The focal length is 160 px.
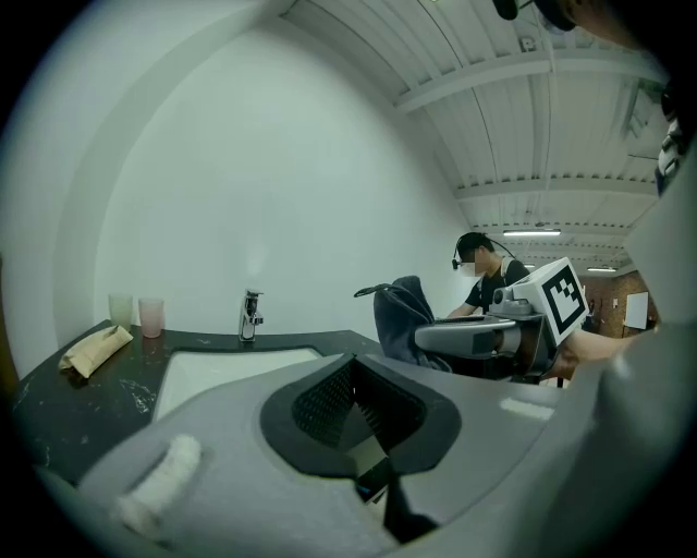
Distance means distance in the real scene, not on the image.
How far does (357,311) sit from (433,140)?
228.5cm

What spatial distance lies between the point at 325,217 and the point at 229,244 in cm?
41.4

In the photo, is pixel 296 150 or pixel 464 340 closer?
pixel 464 340

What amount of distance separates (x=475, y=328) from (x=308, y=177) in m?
0.772

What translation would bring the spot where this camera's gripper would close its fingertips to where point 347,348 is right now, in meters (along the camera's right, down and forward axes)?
(-0.017, 0.219, 0.490)

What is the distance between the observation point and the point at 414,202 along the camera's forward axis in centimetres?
131.9

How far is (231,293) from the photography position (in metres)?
0.475

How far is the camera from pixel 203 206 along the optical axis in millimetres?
390

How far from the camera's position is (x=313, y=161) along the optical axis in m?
0.651

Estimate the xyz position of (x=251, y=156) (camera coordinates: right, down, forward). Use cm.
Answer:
(-36.6, -44.8, 47.1)

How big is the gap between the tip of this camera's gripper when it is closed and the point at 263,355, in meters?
0.457

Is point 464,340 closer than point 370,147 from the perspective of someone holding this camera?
Yes

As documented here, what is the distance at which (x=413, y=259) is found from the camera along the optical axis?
131.0 cm

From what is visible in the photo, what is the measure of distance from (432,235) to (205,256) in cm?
185.4

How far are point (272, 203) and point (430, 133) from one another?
2.160 meters

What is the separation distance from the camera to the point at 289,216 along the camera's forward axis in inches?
23.77

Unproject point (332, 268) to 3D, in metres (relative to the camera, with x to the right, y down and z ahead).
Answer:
(-0.081, -0.040, 0.758)

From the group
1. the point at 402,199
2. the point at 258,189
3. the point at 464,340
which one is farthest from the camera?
the point at 402,199

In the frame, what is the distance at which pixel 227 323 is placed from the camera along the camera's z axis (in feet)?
1.511

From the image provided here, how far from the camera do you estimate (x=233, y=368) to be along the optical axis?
1.077 feet

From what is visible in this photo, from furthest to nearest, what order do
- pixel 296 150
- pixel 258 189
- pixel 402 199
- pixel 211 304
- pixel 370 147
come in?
pixel 402 199 > pixel 370 147 > pixel 296 150 > pixel 258 189 > pixel 211 304

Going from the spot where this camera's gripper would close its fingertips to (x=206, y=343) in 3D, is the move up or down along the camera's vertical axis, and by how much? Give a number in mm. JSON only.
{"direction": "down", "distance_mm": 136}

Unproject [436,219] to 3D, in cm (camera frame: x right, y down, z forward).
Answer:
(98.3, -66.2, 169.9)

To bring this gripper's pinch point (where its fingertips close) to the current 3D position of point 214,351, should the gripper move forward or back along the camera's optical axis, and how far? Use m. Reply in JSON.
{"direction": "forward", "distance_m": 0.239}

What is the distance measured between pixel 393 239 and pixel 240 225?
91.9 cm

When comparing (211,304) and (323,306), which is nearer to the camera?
(211,304)

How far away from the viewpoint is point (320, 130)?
658 mm
